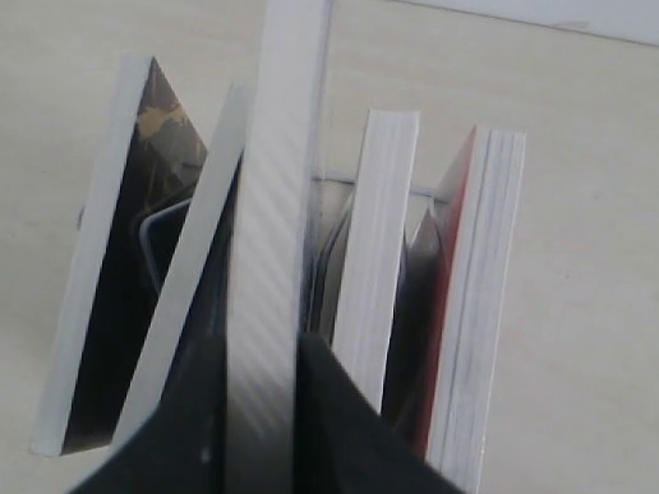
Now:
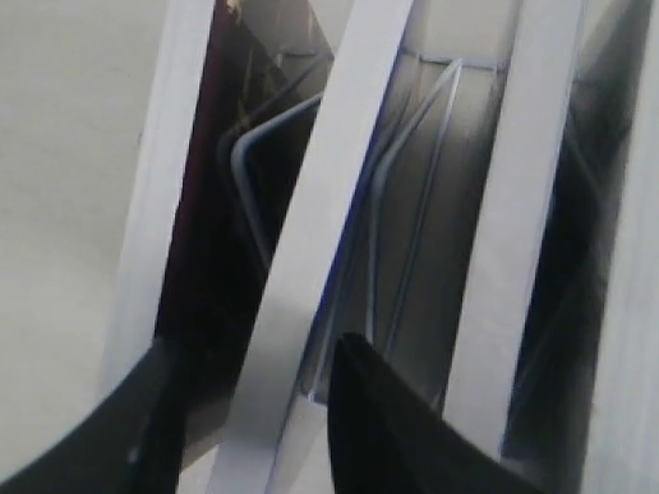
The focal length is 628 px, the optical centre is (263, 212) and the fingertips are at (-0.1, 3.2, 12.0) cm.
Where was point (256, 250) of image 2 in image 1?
[155, 295]
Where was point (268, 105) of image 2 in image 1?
[167, 199]
